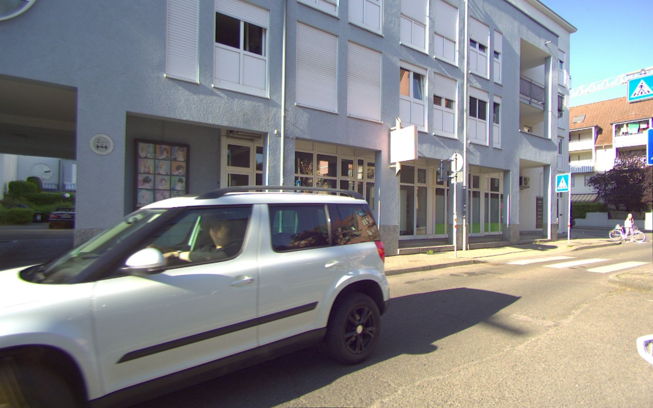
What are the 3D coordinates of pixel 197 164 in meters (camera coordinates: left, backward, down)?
(3.69, -9.37, -1.14)

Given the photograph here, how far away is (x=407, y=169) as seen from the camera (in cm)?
1547

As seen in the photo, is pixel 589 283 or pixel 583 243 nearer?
pixel 589 283

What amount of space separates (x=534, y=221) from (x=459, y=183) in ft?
33.9

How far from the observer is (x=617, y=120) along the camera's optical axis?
1516 inches

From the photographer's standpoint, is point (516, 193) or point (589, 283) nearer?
point (589, 283)

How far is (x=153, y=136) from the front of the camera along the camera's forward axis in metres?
8.76

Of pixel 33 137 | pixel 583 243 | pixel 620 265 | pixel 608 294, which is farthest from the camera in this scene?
pixel 583 243

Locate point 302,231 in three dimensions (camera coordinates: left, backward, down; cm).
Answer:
(24, -307, 22)

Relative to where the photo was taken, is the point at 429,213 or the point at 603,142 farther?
the point at 603,142

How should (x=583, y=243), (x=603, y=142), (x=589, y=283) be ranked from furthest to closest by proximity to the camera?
1. (x=603, y=142)
2. (x=583, y=243)
3. (x=589, y=283)

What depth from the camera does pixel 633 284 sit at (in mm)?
6853

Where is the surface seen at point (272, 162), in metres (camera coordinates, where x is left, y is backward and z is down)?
(1.48, -8.81, -1.11)

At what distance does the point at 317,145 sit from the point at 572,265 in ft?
27.9

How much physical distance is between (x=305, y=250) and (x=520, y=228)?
20088 mm

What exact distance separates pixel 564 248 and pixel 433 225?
581 cm

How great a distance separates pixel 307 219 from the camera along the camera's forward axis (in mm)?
3180

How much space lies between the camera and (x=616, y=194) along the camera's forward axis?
34813 mm

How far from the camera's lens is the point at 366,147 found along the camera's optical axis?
10638 millimetres

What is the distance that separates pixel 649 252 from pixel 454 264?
9181 millimetres

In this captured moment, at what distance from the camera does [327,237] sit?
10.3 feet

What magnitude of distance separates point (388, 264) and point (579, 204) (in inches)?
1780

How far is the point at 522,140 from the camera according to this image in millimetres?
16294
